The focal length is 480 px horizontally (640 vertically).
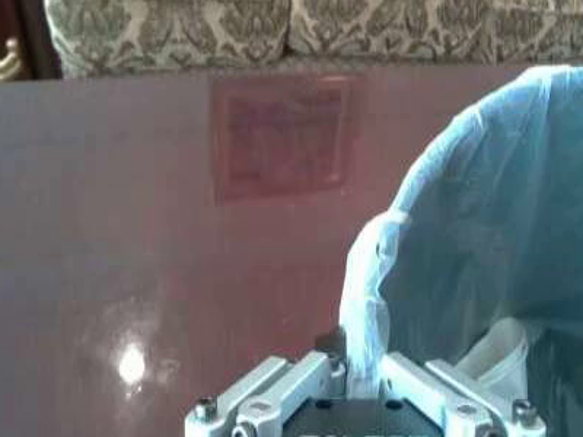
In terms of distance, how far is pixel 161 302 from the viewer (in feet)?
1.710

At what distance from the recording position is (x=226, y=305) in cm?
52.8

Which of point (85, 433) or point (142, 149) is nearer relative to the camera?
point (85, 433)

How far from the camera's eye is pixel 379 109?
0.758 m

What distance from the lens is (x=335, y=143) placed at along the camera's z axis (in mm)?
701

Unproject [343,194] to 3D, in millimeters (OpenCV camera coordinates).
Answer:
(71, -25, 642)

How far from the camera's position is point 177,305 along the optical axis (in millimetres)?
522

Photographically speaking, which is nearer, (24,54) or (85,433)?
(85,433)

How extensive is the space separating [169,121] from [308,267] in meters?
0.271

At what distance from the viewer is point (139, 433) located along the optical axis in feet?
1.452

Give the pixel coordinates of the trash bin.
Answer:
(579, 273)

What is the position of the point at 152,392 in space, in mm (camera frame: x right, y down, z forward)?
(-132, 124, 466)

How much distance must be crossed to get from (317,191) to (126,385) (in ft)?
0.977

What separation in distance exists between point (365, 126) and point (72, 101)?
42.9cm

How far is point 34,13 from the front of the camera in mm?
1042

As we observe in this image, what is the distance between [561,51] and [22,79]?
1427 millimetres

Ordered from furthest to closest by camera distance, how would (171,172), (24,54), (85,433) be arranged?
(24,54) → (171,172) → (85,433)

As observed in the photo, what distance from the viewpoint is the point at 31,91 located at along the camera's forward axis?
2.269 feet
